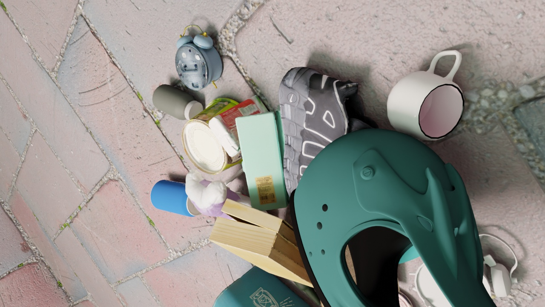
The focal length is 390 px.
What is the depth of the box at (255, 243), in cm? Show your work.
Edges: (210, 235), (313, 287)
Physical span ≈ 21.8 cm
Span in pixels = √((313 − 210)² + (287 − 235)²) = 115 px
Depth = focal length × physical span / span in pixels = 390 × 21.8 / 115 = 73.9 cm
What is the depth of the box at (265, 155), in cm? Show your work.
Edges: (255, 114), (269, 210)
Physical span ≈ 17.4 cm
Span in pixels = √((269 − 255)² + (210 − 114)²) = 97 px
Depth = focal length × physical span / span in pixels = 390 × 17.4 / 97 = 70.0 cm
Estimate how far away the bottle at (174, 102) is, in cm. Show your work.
Edges: (153, 91), (199, 113)
Physical span ≈ 10.9 cm
Span in pixels = √((199 − 153)² + (113 − 91)²) = 51 px
Depth = focal length × physical span / span in pixels = 390 × 10.9 / 51 = 83.4 cm
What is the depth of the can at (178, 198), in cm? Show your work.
Edges: (151, 202), (200, 213)
Physical span ≈ 12.8 cm
Span in pixels = √((200 − 151)² + (213 − 202)²) = 50 px
Depth = focal length × physical span / span in pixels = 390 × 12.8 / 50 = 99.8 cm
